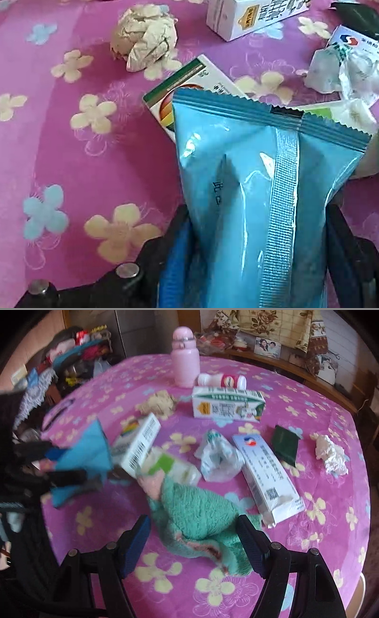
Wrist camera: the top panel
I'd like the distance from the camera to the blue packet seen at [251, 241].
around 9.2 cm
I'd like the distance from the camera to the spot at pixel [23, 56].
around 26.4 cm
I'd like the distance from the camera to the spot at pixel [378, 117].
around 21.0 cm
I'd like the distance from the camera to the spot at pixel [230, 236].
around 9.2 cm
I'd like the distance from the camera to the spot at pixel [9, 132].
around 21.6 cm
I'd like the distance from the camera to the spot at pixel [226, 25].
around 24.5 cm
